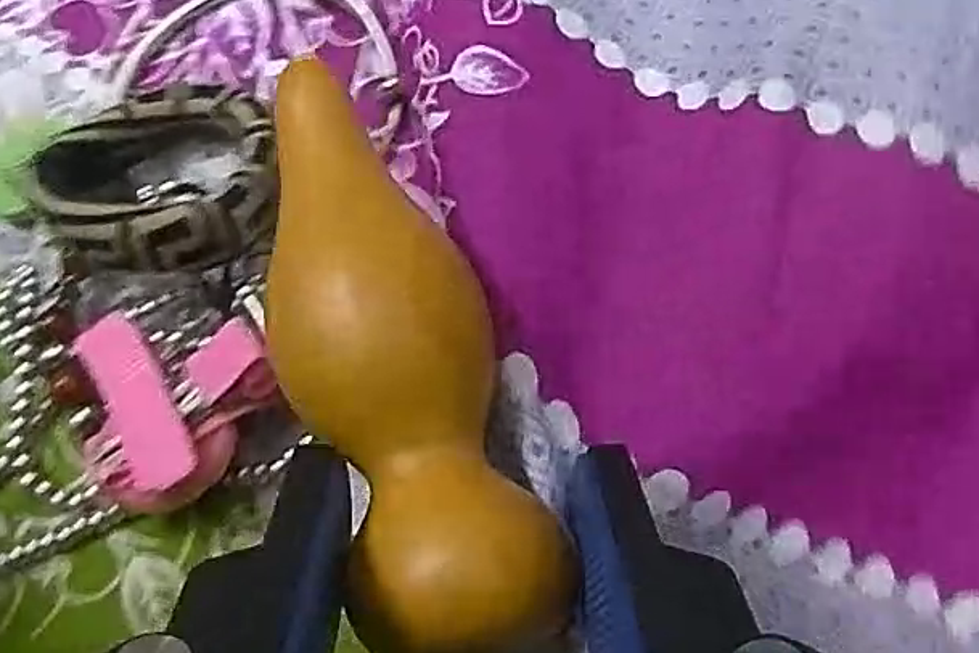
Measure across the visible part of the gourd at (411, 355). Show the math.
Real size ~ 2.8 cm
Endpoints: (284, 396), (492, 330)
Size in pixels = sqrt((492 - 284)**2 + (396 - 330)**2) = 218 px
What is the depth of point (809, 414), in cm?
12.3
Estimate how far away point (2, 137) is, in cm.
19.1
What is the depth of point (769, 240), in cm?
13.0
